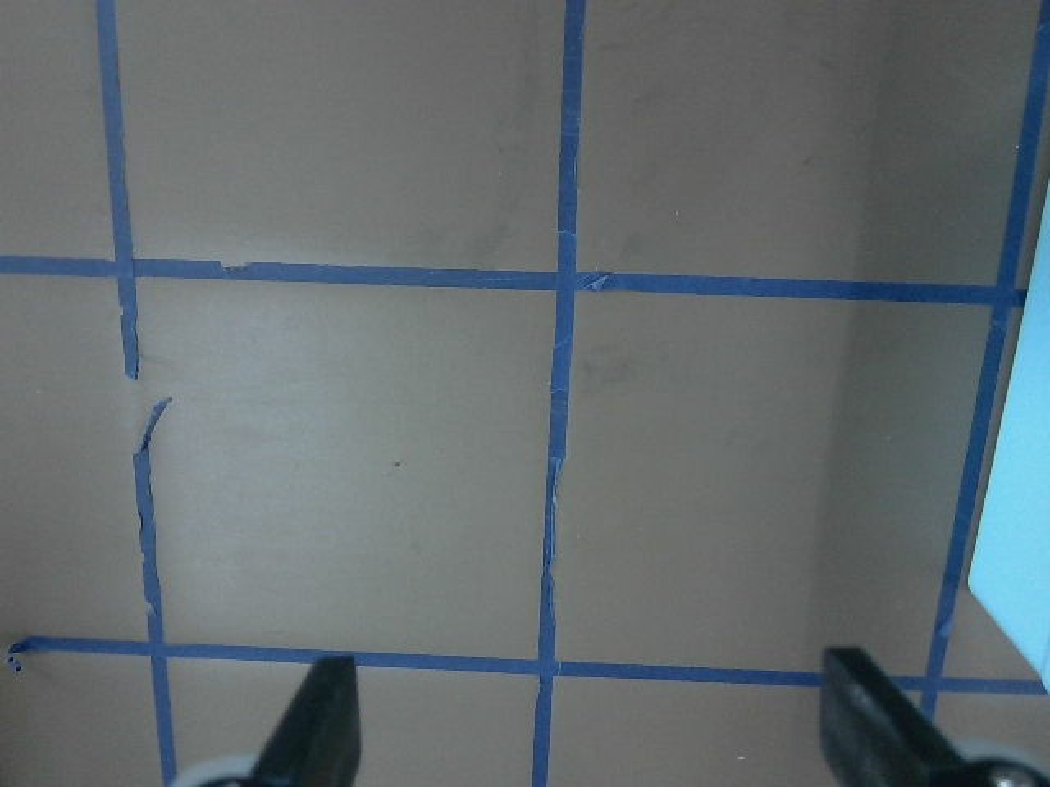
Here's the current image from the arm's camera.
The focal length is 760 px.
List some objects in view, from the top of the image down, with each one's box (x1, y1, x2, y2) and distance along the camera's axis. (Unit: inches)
1. blue tape: [922, 0, 1050, 718], 15.8 in
2. blue tape: [97, 0, 139, 379], 15.7 in
3. blue tape: [532, 0, 586, 787], 16.0 in
4. blue tape: [0, 256, 116, 277], 16.9 in
5. blue tape: [136, 259, 556, 290], 16.8 in
6. blue tape: [578, 272, 1024, 305], 16.4 in

